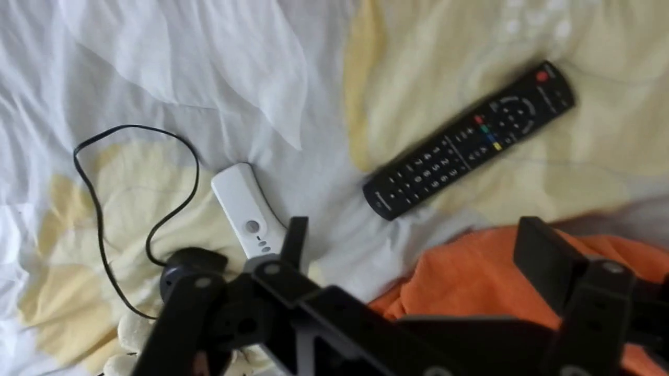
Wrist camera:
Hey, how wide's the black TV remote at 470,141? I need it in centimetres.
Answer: 5.1
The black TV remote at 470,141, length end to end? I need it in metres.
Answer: 0.212
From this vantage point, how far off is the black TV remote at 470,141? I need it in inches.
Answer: 14.3
